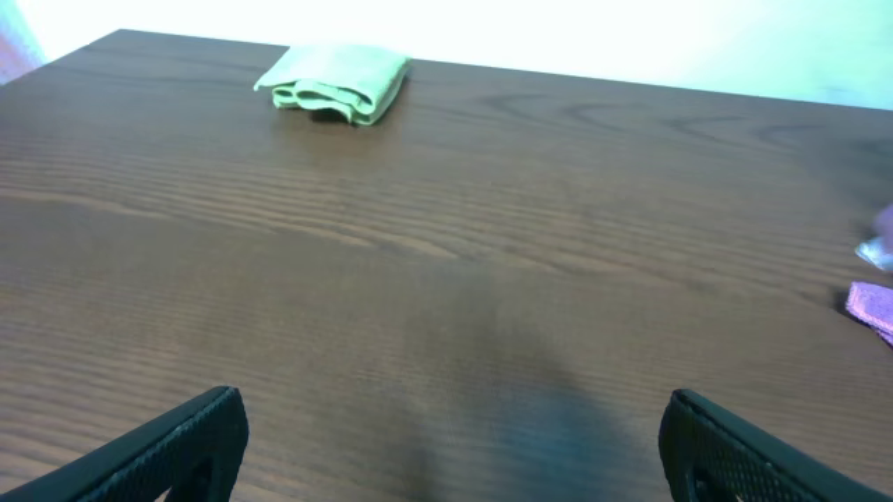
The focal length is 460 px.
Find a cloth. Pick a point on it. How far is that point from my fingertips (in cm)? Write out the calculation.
Where the fingertips would meet: at (445, 412), depth ≈ 9.5 cm
Cloth: at (342, 78), depth ≈ 43.8 cm
Forward = object depth - fingertip depth = 43.8 - 9.5 = 34.3 cm
Right of the fingertips ≈ -10.4 cm
Down from the fingertips ≈ -20.2 cm
Straight-line distance = sqrt(forward^2 + right^2 + down^2) = sqrt(34.3^2 + (-10.4)^2 + (-20.2)^2) = 41.1 cm
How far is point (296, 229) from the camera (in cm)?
33.9
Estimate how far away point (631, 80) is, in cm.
57.7
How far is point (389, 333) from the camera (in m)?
0.275
